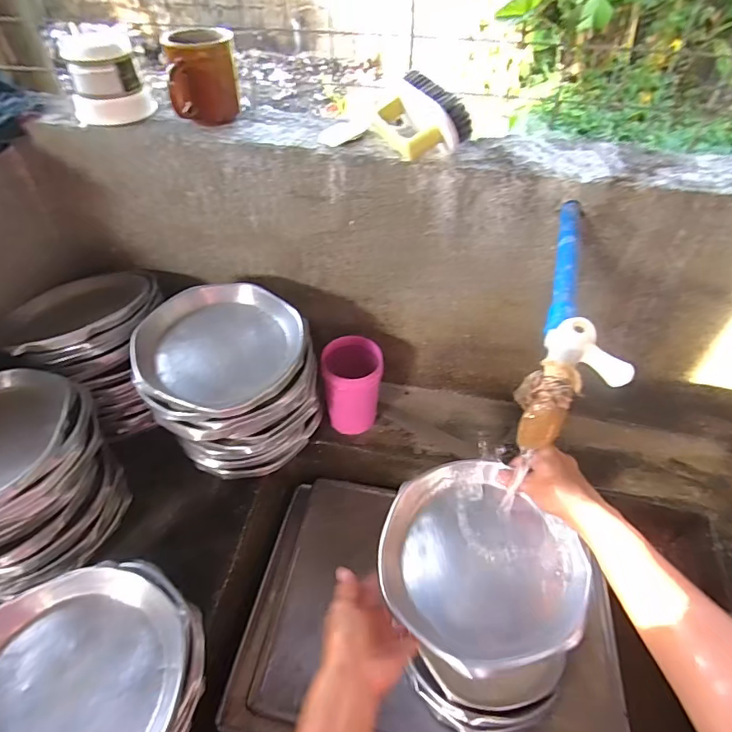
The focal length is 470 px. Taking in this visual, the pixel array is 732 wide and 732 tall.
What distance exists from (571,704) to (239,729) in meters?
0.403

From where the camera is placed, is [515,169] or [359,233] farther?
[359,233]

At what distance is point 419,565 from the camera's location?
49.7cm

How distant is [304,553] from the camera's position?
2.315ft

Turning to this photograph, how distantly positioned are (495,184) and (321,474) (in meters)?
0.519

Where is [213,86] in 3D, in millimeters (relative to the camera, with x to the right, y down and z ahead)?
(-179, -327, 550)

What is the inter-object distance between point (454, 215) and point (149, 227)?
0.426 metres

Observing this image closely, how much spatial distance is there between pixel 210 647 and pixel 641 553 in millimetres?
489

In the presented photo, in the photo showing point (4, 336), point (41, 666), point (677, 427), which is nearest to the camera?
point (41, 666)

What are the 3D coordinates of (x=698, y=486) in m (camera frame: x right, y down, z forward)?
(0.482, 0.175, 0.682)

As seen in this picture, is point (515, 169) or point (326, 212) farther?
point (326, 212)

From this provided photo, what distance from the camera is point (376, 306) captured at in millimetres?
690

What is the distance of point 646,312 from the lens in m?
0.602

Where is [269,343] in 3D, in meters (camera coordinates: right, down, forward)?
(-0.124, -0.029, 0.601)

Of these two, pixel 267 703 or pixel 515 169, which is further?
pixel 267 703

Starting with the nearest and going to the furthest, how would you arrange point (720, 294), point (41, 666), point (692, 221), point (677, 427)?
point (41, 666), point (692, 221), point (720, 294), point (677, 427)

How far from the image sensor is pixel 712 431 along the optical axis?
28.34 inches

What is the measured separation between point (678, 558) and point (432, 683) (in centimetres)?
38.9

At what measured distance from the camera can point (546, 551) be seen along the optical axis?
0.480 m

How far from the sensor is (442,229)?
22.82 inches

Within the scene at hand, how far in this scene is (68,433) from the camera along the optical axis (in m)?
0.513

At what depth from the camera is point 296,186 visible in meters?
0.573

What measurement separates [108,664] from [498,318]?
1.963 feet
